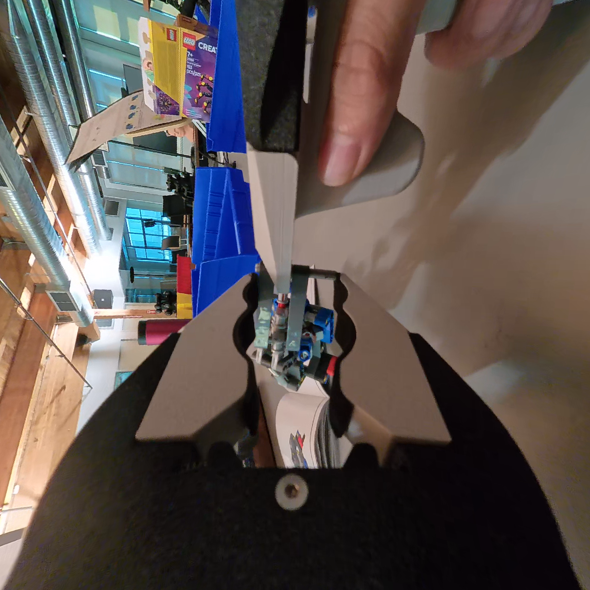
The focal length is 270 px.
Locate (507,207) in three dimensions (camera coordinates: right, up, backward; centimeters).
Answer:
(9.0, 3.7, -11.8)

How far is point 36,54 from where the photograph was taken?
417.4cm

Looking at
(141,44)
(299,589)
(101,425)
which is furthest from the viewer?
(141,44)

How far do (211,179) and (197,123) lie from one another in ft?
2.260

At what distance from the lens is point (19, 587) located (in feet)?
0.132

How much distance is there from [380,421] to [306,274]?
0.263 feet

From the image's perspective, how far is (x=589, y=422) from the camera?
3.59 inches

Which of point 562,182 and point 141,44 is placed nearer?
point 562,182

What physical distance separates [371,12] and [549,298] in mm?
110

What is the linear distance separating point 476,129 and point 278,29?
0.114 meters

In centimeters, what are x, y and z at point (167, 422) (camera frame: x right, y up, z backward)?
(-3.1, -3.1, -6.4)

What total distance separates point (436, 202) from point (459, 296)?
0.175 ft

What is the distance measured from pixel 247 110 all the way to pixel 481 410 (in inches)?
3.92

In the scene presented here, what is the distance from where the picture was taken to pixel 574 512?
0.093 m

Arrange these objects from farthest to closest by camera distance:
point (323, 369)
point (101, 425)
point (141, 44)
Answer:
point (141, 44), point (323, 369), point (101, 425)

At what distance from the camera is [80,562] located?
40 millimetres

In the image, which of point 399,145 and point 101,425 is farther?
point 399,145

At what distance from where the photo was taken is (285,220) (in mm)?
99

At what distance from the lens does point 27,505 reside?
416.4 cm

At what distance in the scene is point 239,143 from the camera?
607 millimetres

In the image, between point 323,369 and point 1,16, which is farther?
point 1,16

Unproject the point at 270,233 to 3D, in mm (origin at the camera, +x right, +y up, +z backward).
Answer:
(-10, 23, -103)

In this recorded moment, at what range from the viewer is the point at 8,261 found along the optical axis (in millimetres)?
4245
